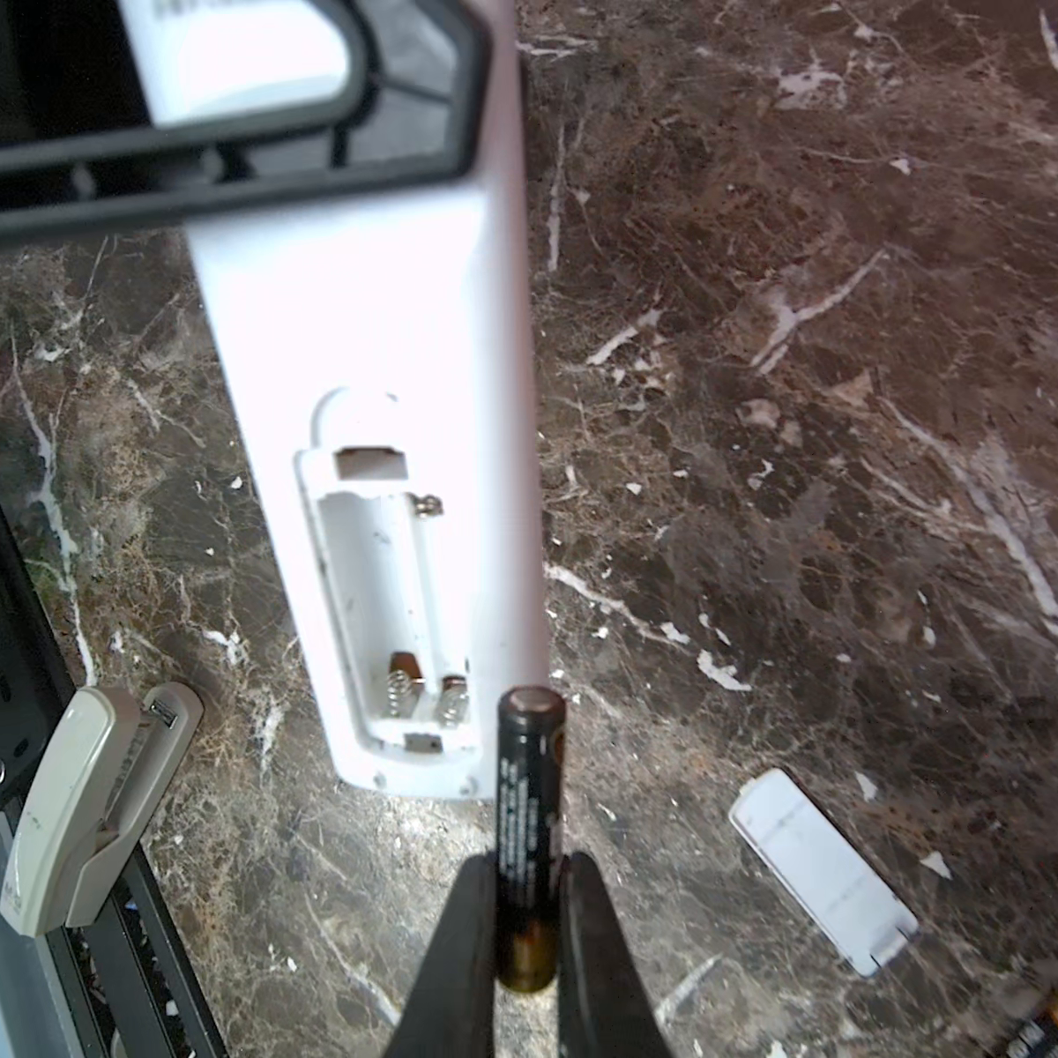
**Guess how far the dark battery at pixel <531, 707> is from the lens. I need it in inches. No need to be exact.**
3 inches

